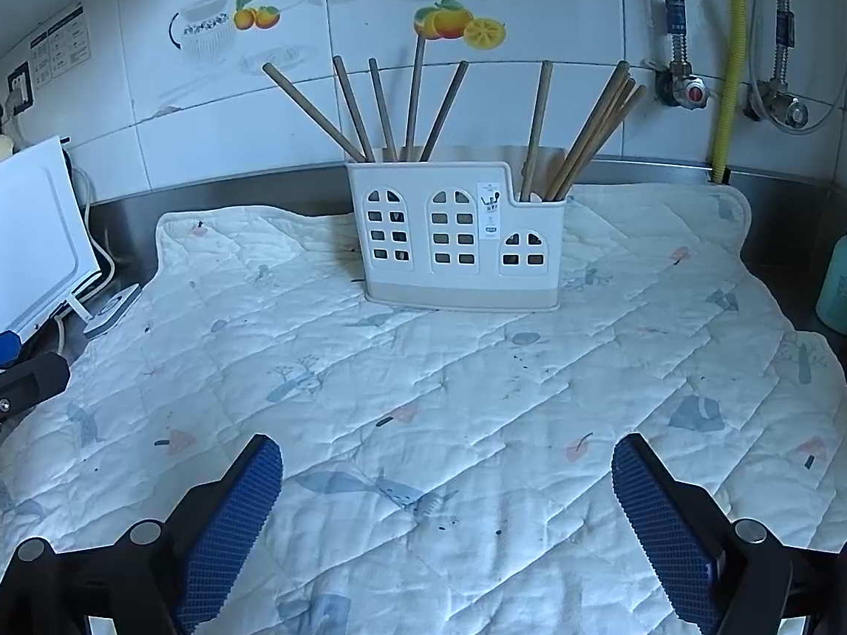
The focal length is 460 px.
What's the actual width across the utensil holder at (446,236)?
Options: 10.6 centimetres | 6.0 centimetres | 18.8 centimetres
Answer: 18.8 centimetres
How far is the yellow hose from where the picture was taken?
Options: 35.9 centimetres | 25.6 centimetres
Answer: 35.9 centimetres
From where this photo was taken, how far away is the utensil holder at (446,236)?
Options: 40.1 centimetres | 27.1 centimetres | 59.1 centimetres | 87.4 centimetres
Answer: 40.1 centimetres
